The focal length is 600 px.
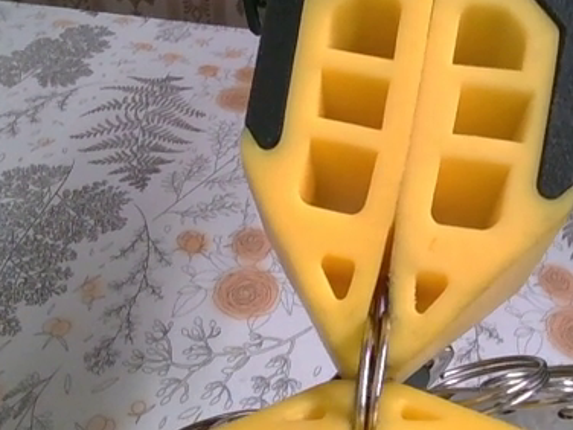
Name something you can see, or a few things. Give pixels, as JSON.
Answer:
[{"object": "thin keyring", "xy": [372, 366]}]

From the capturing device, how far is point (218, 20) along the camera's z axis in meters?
0.69

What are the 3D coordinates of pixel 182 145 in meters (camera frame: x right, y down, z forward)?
(-0.080, -0.054, 0.474)

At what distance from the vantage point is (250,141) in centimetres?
9.1

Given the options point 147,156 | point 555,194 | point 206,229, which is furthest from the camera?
point 147,156

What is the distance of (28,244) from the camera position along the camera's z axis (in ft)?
1.30

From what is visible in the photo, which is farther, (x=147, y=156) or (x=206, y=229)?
(x=147, y=156)

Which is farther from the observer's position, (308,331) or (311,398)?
(308,331)

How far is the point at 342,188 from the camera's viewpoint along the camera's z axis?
0.317 feet

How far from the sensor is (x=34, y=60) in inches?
22.22

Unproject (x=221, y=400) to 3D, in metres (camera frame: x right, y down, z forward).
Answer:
(-0.033, 0.095, 0.316)

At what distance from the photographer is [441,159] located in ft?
0.28

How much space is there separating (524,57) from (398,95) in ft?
0.07

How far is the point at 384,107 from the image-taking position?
0.09 meters

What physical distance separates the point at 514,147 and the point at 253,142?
3.9 centimetres

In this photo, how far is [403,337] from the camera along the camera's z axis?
0.276ft

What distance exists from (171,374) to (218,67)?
12.70 inches

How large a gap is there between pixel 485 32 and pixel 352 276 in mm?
44
